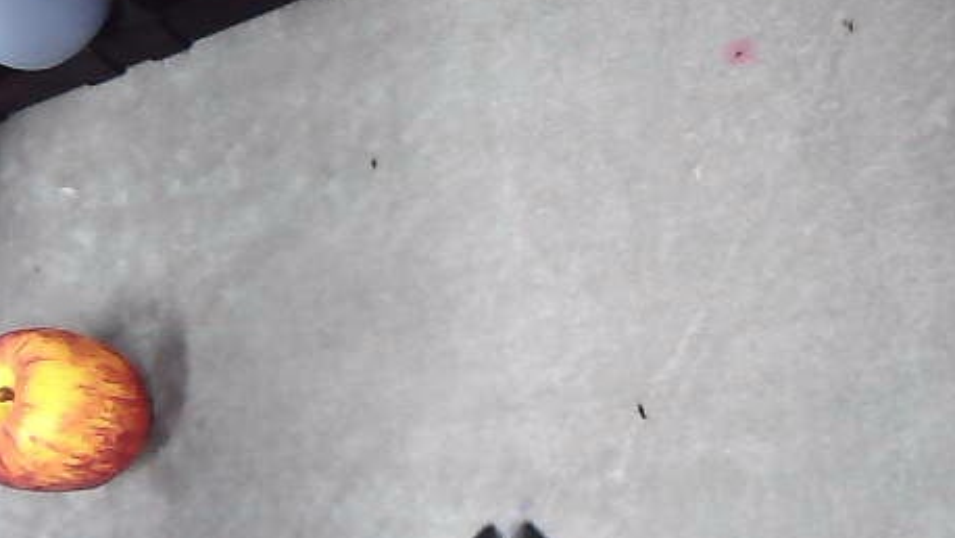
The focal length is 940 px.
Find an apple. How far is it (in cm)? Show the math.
Position in the image: (53, 411)
Endpoints: (54, 328), (54, 491)
Size in the image = 491 − 328 = 163 px
Real size ≈ 7.0 cm
Distance = focal length × real size ÷ size in the image = 940 × 7.0 ÷ 163 = 40.4 cm
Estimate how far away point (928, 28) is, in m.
0.307
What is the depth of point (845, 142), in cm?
31.4
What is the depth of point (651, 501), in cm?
32.8
